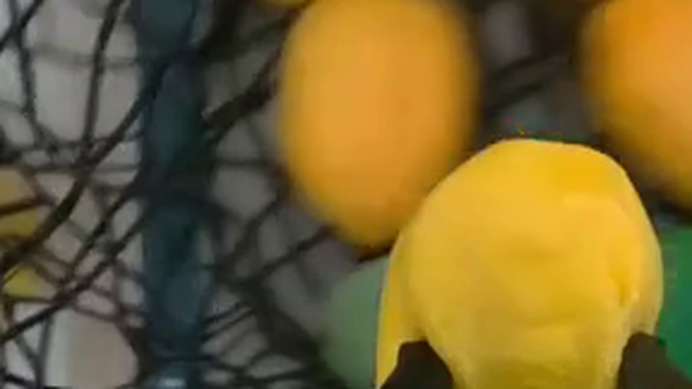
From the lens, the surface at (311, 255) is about 287 millimeters away.
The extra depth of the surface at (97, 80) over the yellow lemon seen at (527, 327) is 221 millimeters.
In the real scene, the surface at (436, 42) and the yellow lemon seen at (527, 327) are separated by 133 millimeters, point to point.
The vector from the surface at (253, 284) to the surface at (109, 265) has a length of 60 millimeters.
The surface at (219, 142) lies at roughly 302 millimeters from the camera.
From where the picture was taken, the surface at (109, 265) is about 310 millimeters away.
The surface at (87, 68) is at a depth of 321 millimeters.
